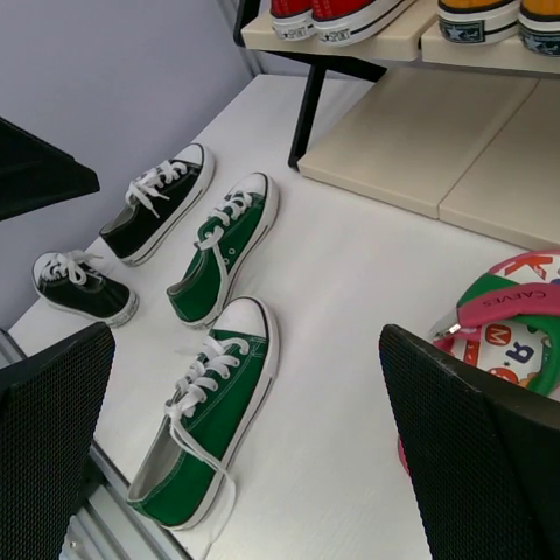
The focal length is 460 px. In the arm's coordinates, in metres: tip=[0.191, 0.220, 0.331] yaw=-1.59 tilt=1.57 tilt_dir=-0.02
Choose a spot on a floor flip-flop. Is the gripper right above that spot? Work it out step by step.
Floor flip-flop: pixel (531, 317)
Spot straight below the gripper: (404, 531)
Gap right in the image: about 0.137 m
Gap up in the image: about 0.125 m
Image right, in the arm's axes = (cos(yaw), sin(yaw)) = (cos(-1.59), sin(-1.59)) = (-0.019, -1.000)
Image up, in the arm's axes = (-sin(yaw), cos(yaw)) = (1.000, -0.019)
Move = gap right * image right + gap up * image up = 0.137 * (-0.019, -1.000) + 0.125 * (1.000, -0.019) = (0.122, -0.139) m
New position = tip + move = (0.191, 0.220) + (0.122, -0.139) = (0.313, 0.081) m
Distance to move = sqrt(0.122^2 + (-0.139)^2) = 0.185 m
Lined up (within 0.02 m)? 0.185 >= 0.02, so no
